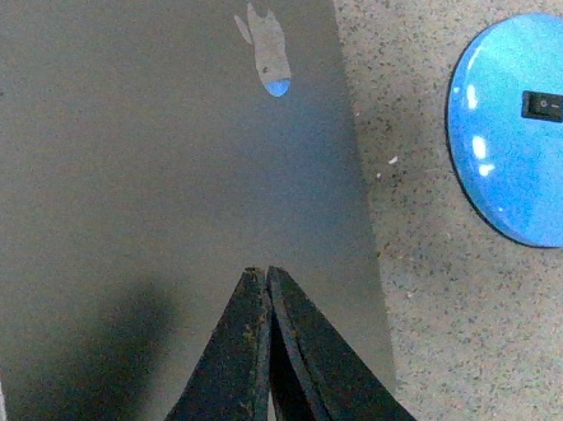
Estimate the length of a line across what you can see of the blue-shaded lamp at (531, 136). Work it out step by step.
Physical size ≈ 13.5 cm
Edge pixels: (531, 14), (531, 244)
Size in pixels = 244 − 14 = 230 px
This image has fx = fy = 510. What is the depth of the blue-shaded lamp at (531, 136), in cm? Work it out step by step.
Depth = focal length × physical size / size in pixels = 510 × 13.5 / 230 = 29.9 cm
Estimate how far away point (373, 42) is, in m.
0.273
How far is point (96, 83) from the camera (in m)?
0.109
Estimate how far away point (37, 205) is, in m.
0.093
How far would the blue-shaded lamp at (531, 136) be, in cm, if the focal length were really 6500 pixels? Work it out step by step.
Depth = focal length × physical size / size in pixels = 6500 × 13.5 / 230 = 381.5 cm
